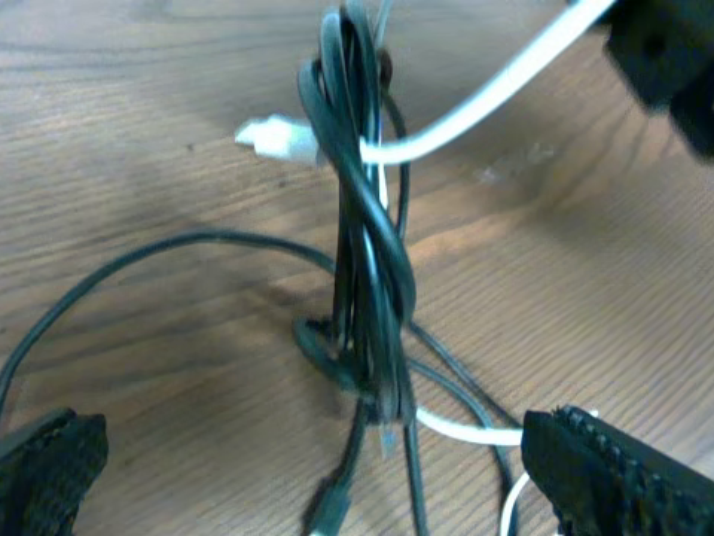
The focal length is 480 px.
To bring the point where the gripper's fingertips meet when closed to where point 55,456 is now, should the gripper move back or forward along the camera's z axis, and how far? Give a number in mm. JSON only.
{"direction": "back", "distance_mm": 21}

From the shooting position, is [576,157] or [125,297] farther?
[576,157]

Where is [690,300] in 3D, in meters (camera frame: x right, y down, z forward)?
(0.224, 0.022, 0.342)

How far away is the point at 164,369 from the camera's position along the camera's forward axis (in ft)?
0.686

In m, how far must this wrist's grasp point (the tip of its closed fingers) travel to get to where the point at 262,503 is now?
0.123

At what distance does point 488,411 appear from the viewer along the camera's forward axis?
0.251 m

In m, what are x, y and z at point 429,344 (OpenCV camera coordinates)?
(0.037, 0.040, 0.259)

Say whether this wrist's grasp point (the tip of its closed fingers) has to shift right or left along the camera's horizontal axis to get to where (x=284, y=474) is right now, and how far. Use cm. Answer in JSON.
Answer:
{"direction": "left", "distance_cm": 2.3}

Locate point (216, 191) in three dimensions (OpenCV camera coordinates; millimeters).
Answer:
(-79, -43, 264)

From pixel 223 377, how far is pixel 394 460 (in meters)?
0.087

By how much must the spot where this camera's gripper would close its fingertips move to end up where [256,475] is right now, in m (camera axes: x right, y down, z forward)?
(-0.034, 0.054, 0.106)

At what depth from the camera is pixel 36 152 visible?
0.787 ft

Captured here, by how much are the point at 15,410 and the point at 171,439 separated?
6.3cm

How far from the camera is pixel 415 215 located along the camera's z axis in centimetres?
30.2

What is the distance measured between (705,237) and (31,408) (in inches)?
17.68

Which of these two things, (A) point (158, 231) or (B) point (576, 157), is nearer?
(A) point (158, 231)

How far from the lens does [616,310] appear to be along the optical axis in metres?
0.316

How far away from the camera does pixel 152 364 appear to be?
20.8 cm

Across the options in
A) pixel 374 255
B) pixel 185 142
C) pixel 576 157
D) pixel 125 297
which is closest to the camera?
pixel 374 255

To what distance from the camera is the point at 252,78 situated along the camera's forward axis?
317 mm

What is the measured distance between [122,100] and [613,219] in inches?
13.34

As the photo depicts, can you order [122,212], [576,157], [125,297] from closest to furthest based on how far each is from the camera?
[125,297] → [122,212] → [576,157]

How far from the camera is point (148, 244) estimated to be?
0.235 meters

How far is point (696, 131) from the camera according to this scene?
129 mm

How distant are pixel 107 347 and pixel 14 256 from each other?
0.063m

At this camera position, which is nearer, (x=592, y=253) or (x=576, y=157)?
(x=592, y=253)

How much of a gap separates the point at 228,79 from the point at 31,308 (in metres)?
0.187
